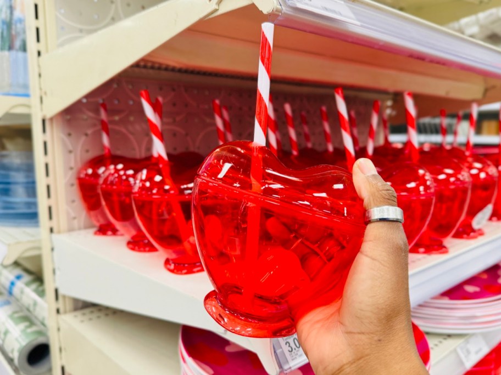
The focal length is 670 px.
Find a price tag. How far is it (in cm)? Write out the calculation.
Position in the image: (472, 350)
Edge pixels: (462, 362), (483, 338)
Apparent span = sqrt((483 - 462)^2 + (362 - 338)^2) = 32 px
Actual span: about 3.4 cm
Distance = focal length * actual span / apparent span = 670 * 3.4 / 32 = 71.2 cm
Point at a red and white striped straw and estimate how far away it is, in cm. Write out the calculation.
Position in the image: (263, 83)
Edge pixels: (259, 143), (267, 22)
Apparent span = sqrt((267 - 259)^2 + (143 - 22)^2) = 121 px
Actual span: about 7.4 cm
Distance = focal length * actual span / apparent span = 670 * 7.4 / 121 = 41.0 cm
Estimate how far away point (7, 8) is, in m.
0.782
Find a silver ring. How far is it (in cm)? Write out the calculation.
Position in the image: (384, 214)
Edge pixels: (365, 215), (403, 213)
Apparent span = sqrt((403 - 365)^2 + (215 - 213)^2) = 38 px
Actual span: about 2.2 cm
Distance = focal length * actual span / apparent span = 670 * 2.2 / 38 = 38.8 cm
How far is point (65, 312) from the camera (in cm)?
73.7
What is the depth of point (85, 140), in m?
0.734
